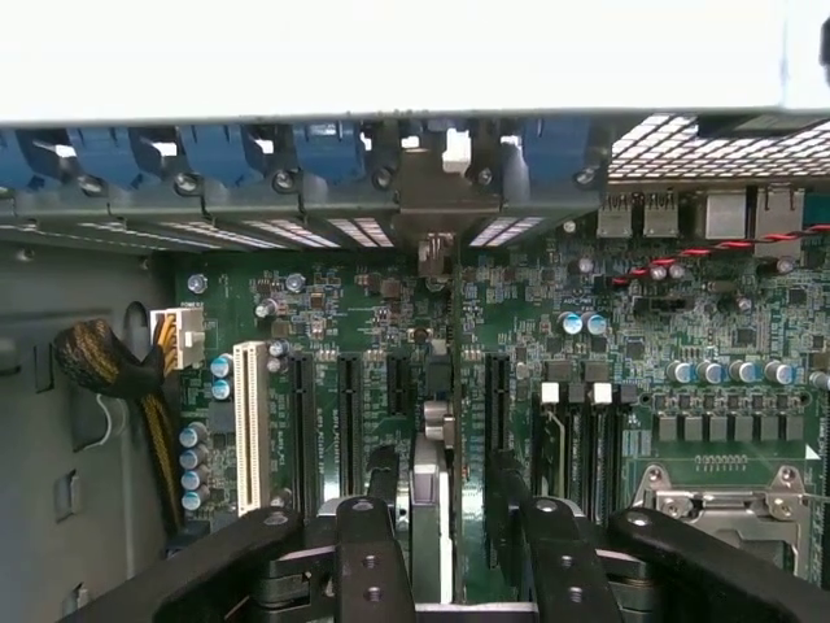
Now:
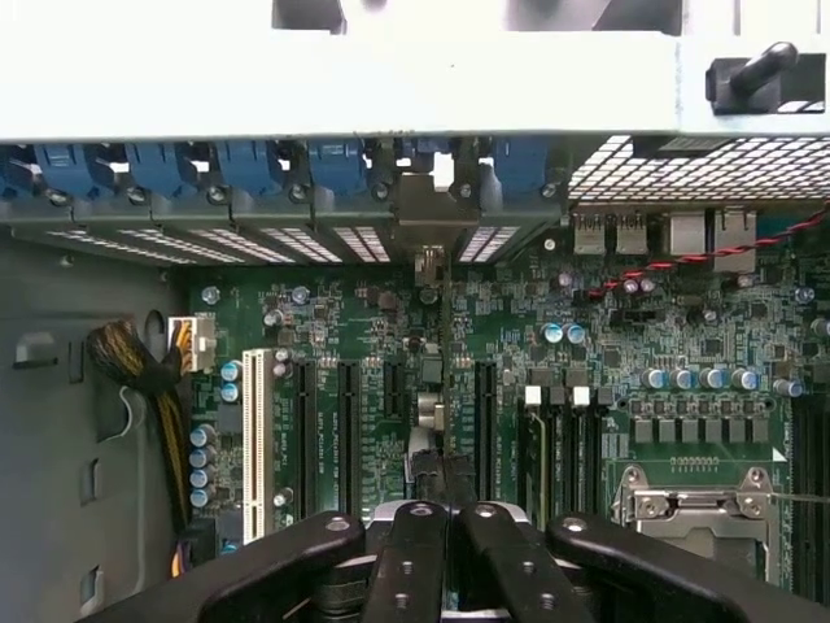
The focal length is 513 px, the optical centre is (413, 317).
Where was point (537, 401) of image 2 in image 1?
[555, 400]
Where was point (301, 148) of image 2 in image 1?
[286, 125]
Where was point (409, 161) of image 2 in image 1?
[416, 140]
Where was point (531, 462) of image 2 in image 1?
[546, 462]
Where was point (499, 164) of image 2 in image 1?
[529, 146]
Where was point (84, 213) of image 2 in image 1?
[29, 207]
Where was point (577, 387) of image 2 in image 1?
[598, 383]
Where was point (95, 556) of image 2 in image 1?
[77, 573]
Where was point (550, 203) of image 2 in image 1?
[586, 191]
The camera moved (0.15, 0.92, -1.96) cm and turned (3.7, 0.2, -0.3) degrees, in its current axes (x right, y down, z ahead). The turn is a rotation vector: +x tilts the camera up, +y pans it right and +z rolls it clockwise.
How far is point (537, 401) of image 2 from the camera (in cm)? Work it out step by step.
Same point in image 1: (555, 400)
Lens distortion: small
Without the rotation = (555, 400) rotated by (-3.7, -0.2, 0.3) degrees = (554, 435)
Shift in y = 435 - 401 = 34 px
Pixels from centre = 435 - 317 = 118 px
Depth = (focal length × move down - pixels from centre × move ahead) / shift = (513 × 0.92 - 118 × (-1.96)) / 34 = (471.96 - (-231.28)) / 34 = 703.24 / 34 = 20.7 cm
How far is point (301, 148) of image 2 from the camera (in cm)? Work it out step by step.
Same point in image 1: (286, 125)
Lens distortion: small
Without the rotation = (286, 125) rotated by (-3.7, -0.2, 0.3) degrees = (288, 161)
Shift in x = 288 - 301 = -13 px
Pixels from centre = 288 - 413 = -125 px
Depth = (focal length × move right - pixels from centre × move ahead) / shift = (513 × 0.15 - (-125) × (-1.96)) / (-13) = (76.95 - 245) / (-13) = -168.05 / (-13) = 12.9 cm
